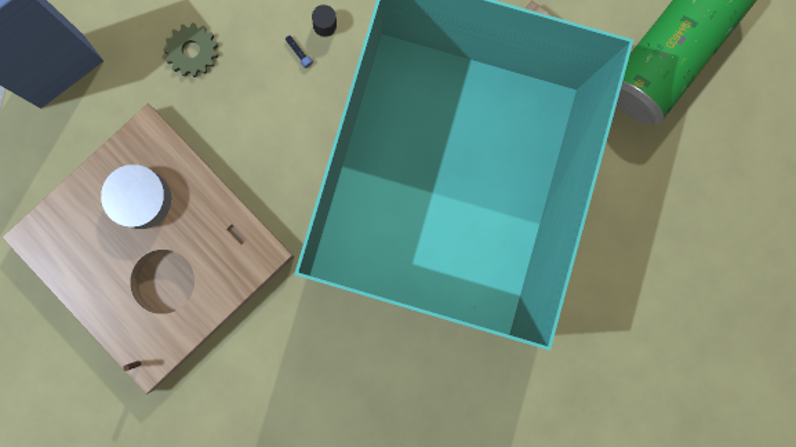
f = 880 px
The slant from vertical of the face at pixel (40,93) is 0°.
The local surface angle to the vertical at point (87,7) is 90°.
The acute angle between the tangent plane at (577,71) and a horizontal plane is 90°.
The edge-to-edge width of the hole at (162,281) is 5.1 cm.
